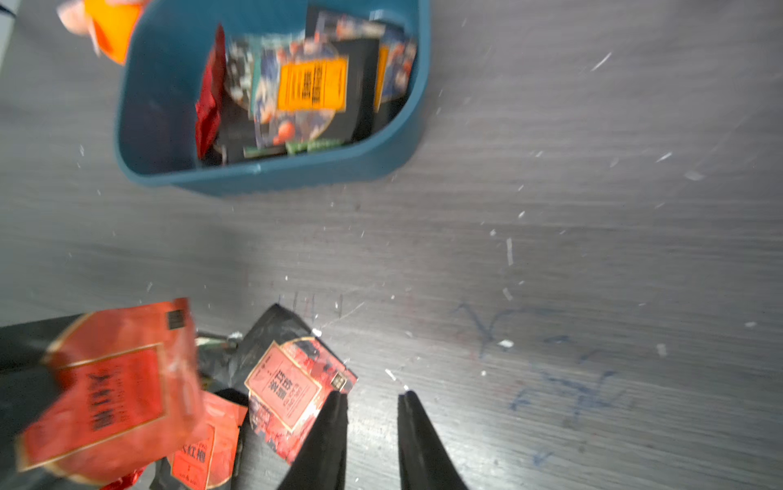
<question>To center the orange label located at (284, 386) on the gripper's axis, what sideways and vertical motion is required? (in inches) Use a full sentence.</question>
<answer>Aligning the claw with the orange label located at (284, 386) in the gripper's own frame takes 2.9 in left and 3.7 in down.</answer>
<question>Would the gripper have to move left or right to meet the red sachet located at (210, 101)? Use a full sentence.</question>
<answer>From the hand's current position, the red sachet located at (210, 101) is to the left.</answer>
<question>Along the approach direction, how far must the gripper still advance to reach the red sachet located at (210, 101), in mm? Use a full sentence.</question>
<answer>Along where the gripper points, the separation between its tips and the red sachet located at (210, 101) is 175 mm.</answer>
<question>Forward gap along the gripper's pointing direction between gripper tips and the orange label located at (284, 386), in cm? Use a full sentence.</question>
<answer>In the gripper's forward direction, the gap from the tips to the orange label located at (284, 386) measures 7.8 cm.</answer>
